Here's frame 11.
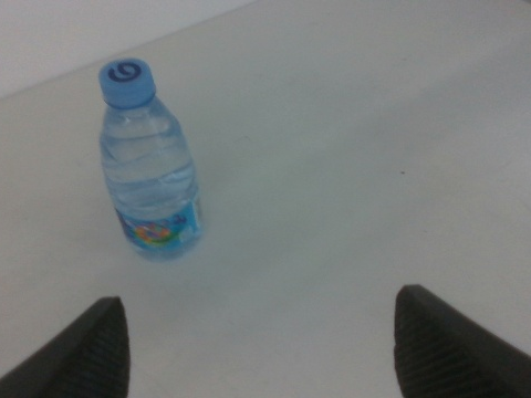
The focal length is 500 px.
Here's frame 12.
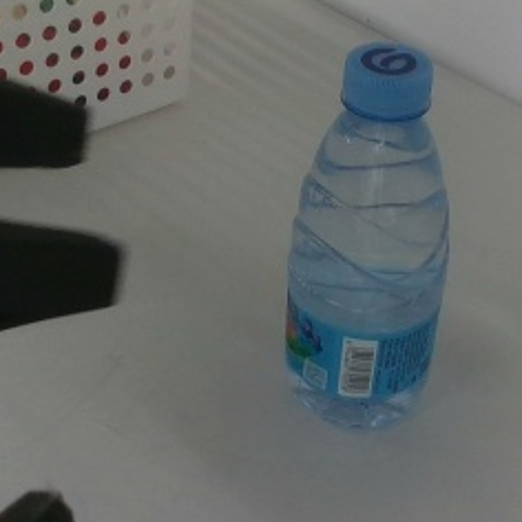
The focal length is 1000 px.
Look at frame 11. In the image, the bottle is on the left.
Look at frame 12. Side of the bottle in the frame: right.
